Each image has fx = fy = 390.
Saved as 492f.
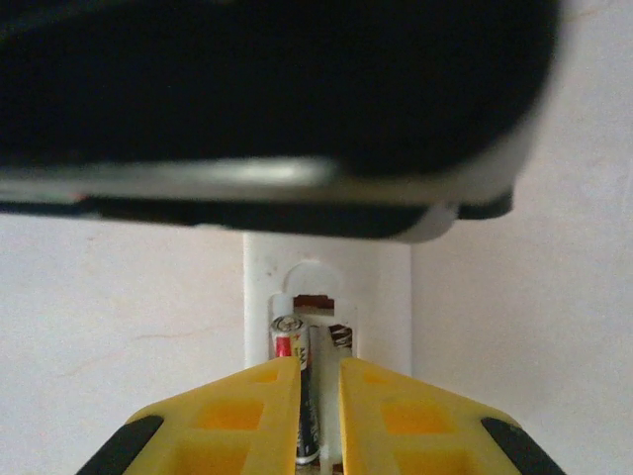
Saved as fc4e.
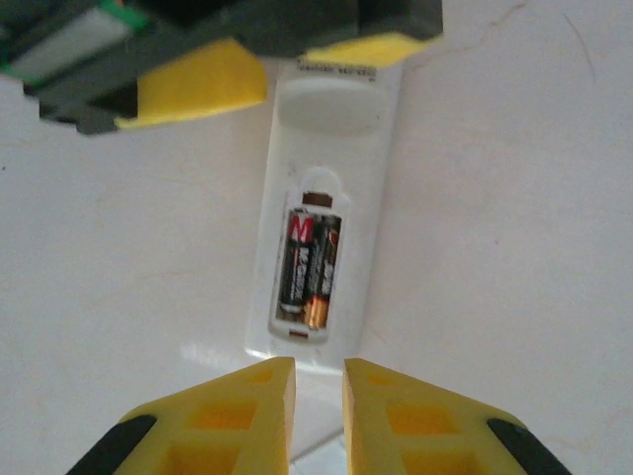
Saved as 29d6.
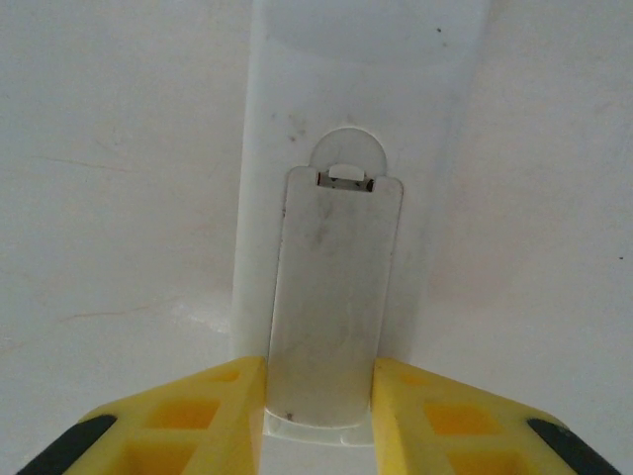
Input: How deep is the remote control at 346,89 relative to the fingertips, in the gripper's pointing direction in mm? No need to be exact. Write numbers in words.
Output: Sixteen millimetres
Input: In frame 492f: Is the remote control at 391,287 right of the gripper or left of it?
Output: Right
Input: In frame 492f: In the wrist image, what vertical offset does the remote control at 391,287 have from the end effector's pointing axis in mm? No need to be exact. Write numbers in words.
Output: Up fifteen millimetres
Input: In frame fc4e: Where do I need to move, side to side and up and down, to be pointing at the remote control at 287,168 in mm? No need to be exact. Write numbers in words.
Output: Left thirteen millimetres; up twenty-seven millimetres
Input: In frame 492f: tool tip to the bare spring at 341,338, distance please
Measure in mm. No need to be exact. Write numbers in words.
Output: Thirteen millimetres
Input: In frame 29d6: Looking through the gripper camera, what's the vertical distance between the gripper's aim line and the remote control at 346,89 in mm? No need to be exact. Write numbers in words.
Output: Up sixty-four millimetres
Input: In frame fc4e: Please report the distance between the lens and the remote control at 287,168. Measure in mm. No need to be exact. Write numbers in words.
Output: One hundred fifty-four millimetres
